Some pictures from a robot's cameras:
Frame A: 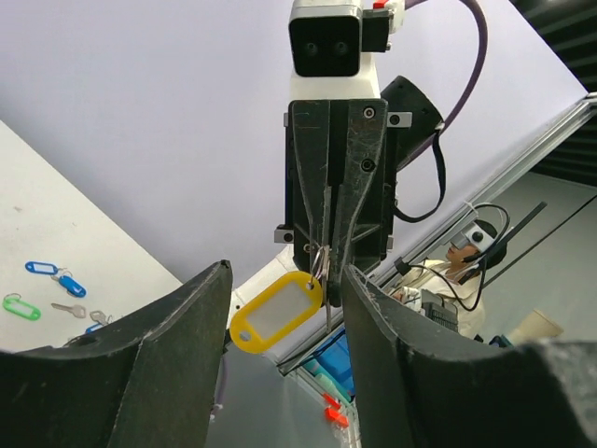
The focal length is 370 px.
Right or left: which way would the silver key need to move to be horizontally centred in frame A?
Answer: Right.
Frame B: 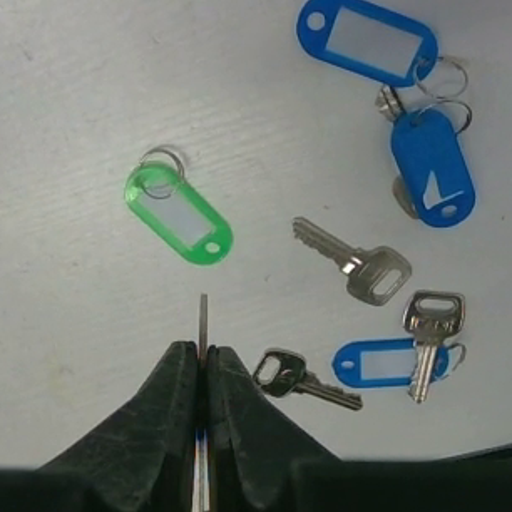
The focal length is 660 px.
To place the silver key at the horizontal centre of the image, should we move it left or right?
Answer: Left.
